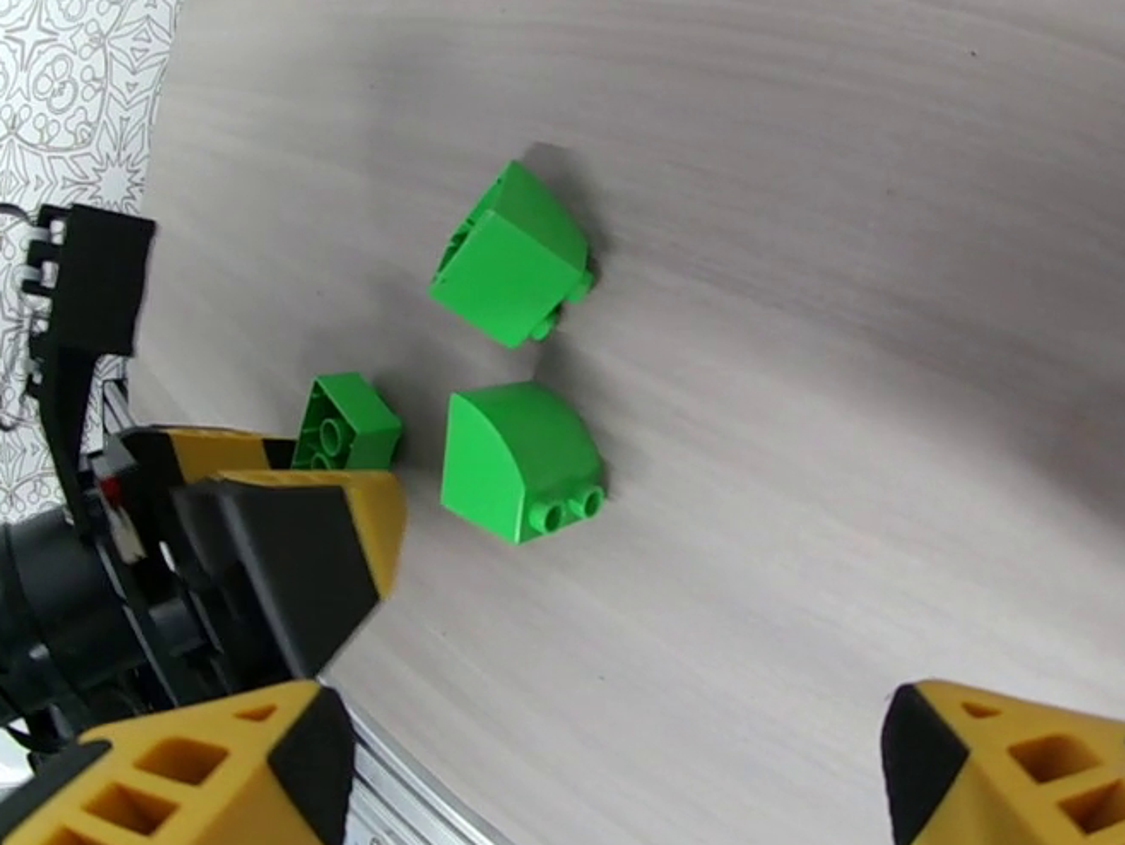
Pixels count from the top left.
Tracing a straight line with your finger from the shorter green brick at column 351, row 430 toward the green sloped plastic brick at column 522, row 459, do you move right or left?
right
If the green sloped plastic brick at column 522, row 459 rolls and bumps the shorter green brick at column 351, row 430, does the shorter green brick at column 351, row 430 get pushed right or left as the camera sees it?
left
